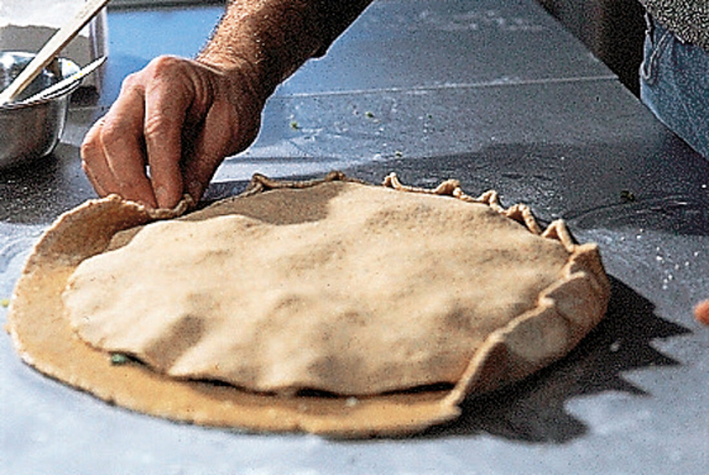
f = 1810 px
Can you estimate how long the folded dough rim is in cm? Answer in JSON.
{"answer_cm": 35.0}
